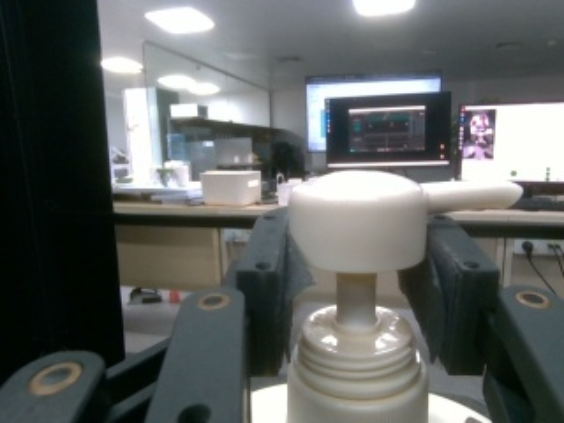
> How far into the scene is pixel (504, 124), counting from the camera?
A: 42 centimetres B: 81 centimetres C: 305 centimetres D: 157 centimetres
D
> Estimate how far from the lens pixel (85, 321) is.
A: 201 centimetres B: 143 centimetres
B
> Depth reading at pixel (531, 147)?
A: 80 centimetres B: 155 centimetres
B
